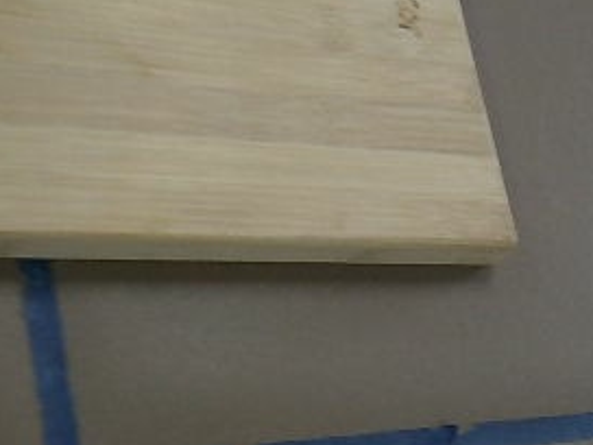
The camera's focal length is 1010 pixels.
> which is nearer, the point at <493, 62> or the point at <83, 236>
point at <83, 236>
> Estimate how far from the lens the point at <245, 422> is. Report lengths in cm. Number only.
31.1
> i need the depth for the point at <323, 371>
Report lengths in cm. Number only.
32.9
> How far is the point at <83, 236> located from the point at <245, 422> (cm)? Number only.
7.4
